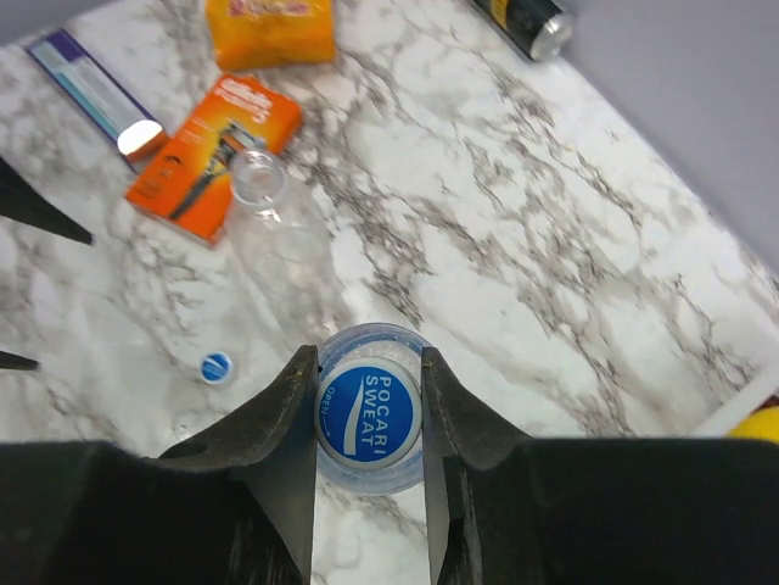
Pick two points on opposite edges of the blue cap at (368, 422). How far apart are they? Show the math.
Physical span ≈ 2.9 cm
Endpoints: (368, 357), (368, 469)
Span in the image = 469 − 357 = 112 px
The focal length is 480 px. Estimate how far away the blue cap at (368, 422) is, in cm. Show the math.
Depth = focal length × physical span ÷ span in the image = 480 × 2.9 ÷ 112 = 12.4 cm
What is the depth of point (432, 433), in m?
0.10
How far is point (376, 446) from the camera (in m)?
0.12
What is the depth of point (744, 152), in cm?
44.3
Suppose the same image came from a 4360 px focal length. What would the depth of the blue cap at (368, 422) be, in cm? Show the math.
Depth = focal length × physical span ÷ span in the image = 4360 × 2.9 ÷ 112 = 112.9 cm
